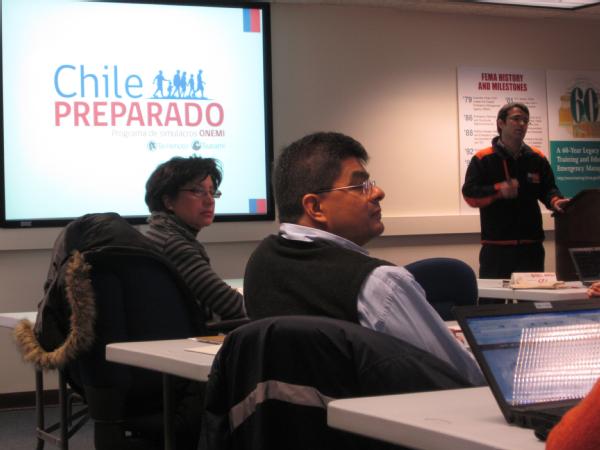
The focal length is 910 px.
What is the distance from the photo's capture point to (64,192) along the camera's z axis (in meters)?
5.55

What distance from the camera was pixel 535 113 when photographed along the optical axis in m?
6.77

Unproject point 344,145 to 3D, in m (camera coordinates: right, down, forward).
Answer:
(0.10, -0.18, 2.04)

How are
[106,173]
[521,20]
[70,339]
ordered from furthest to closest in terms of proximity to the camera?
[521,20] > [106,173] > [70,339]

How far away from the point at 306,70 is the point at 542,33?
192 centimetres

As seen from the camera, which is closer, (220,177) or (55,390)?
(220,177)

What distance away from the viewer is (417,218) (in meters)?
6.35

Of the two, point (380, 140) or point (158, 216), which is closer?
point (158, 216)

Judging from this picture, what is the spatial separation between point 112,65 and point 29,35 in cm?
52

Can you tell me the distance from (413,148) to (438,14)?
0.98 meters

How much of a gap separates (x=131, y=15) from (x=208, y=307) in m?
3.08

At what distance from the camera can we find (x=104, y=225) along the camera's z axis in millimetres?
2719

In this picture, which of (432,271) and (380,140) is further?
(380,140)

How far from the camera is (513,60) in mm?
6719

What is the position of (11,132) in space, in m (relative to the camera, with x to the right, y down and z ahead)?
(-1.74, -0.56, 5.48)

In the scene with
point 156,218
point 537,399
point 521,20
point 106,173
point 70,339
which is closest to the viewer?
point 537,399

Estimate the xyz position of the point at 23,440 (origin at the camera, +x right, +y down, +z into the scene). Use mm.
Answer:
(-1429, 1114, 4711)

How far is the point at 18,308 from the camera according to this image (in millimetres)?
5586

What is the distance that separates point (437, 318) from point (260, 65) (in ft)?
15.0

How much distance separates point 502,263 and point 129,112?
2.49 m

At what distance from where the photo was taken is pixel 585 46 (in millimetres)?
6953

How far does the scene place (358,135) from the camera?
20.6ft

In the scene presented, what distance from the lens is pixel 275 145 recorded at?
6066 millimetres
